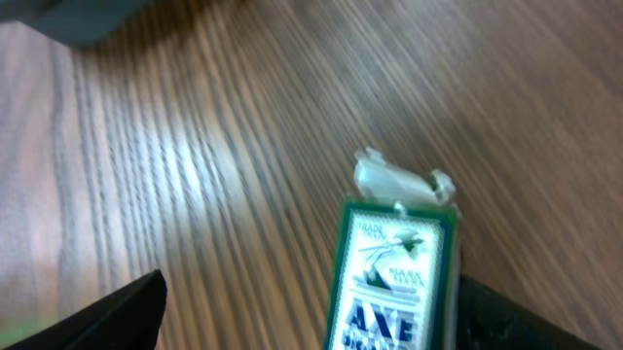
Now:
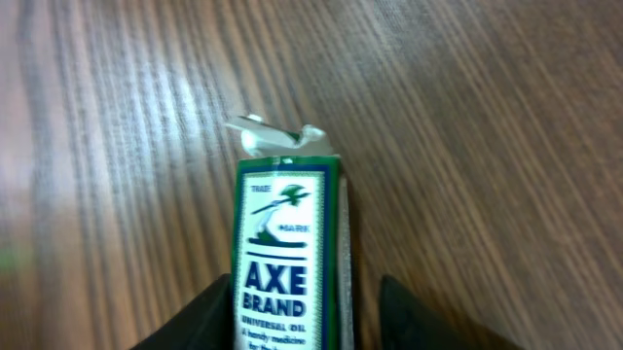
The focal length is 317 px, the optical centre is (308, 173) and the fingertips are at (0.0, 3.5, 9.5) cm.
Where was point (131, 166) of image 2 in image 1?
[145, 243]
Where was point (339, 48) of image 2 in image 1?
[323, 130]
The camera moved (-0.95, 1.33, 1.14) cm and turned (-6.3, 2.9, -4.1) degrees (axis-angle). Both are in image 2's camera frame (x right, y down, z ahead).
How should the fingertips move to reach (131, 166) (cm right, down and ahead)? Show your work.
Match in image 1: (145, 243)
Lens distortion: small
Corrected for the turn = (145, 243) rotated by (6.3, -2.9, 4.1) degrees = (124, 196)
Disparity in y = 196 - 166 = 30 px
Pixels from centre = 196 - 173 = 23 px
Depth = (focal length * move down - pixels from centre * move ahead) / disparity = (317 * 1.33 - 23 * 1.14) / 30 = (421.61 - 26.22) / 30 = 395.39 / 30 = 13.2 cm
Right of the camera = (x - centre x) * depth / focal length = (131 - 308) * 13.2 / 317 = -7.4 cm
Down from the camera = (y - centre y) * depth / focal length = (166 - 173) * 13.2 / 317 = -0.3 cm
From the fingertips = (right, down, depth) - fingertips = (-7.4, -0.3, 13.2) - (0.0, 3.5, 9.5) = (-7.4, -3.8, 3.7) cm
Between the fingers? no
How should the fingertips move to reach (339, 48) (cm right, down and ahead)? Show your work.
Match in image 1: (323, 130)
Lens distortion: small
Corrected for the turn = (323, 130) rotated by (6.3, -2.9, 4.1) degrees = (311, 95)
Disparity in y = 95 - 48 = 47 px
Pixels from centre = 95 - 173 = -78 px
Depth = (focal length * move down - pixels from centre * move ahead) / disparity = (317 * 1.33 - (-78) * 1.14) / 47 = (421.61 - (-88.92)) / 47 = 510.53 / 47 = 10.9 cm
Right of the camera = (x - centre x) * depth / focal length = (339 - 308) * 10.9 / 317 = 1.1 cm
Down from the camera = (y - centre y) * depth / focal length = (48 - 173) * 10.9 / 317 = -4.3 cm
From the fingertips = (right, down, depth) - fingertips = (1.1, -4.3, 10.9) - (0.0, 3.5, 9.5) = (1.1, -7.8, 1.4) cm
Between the fingers? no
